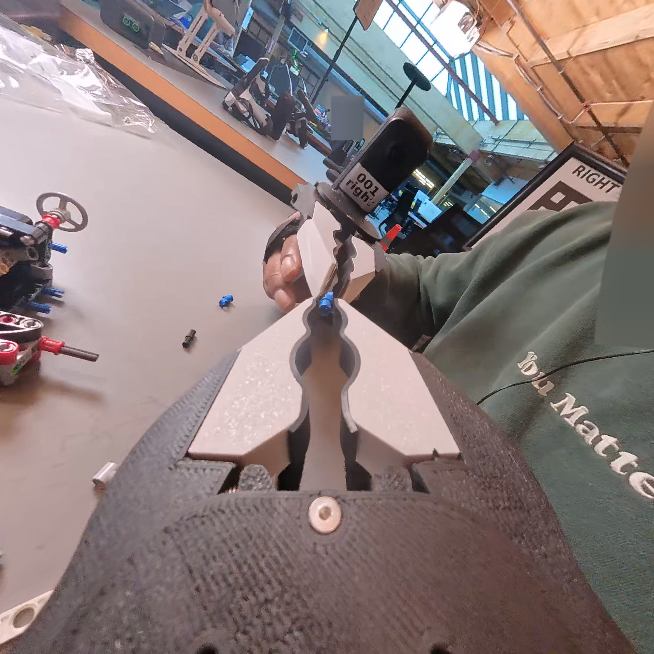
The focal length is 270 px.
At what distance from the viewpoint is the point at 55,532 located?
10.7 centimetres

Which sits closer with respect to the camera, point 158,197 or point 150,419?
point 150,419

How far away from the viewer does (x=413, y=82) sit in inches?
125.13

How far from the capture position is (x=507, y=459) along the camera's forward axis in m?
0.064

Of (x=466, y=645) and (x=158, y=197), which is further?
(x=158, y=197)

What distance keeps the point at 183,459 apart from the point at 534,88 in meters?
5.769

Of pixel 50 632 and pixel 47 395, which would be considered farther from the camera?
pixel 47 395

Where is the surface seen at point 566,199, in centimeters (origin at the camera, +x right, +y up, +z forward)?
(53.6, 28.5, 61.3)

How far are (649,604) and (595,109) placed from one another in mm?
5869

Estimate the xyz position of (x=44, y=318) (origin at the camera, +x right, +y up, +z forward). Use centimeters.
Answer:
(-16.4, 0.5, 16.0)

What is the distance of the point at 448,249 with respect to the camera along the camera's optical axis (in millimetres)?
1193

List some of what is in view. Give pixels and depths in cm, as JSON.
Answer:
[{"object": "grey table", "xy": [141, 212], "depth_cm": 28.7}, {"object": "black pin", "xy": [189, 338], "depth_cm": 20.3}, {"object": "loose blue pin", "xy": [226, 300], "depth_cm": 25.5}, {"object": "small blue pin", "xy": [325, 305], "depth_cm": 14.1}]

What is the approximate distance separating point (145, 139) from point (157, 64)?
0.897 ft

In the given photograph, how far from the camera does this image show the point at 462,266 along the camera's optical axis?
0.381 meters

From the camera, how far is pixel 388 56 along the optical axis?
433.2 centimetres

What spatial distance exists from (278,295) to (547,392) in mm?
209

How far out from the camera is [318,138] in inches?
97.12

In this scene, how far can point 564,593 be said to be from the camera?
0.145 feet
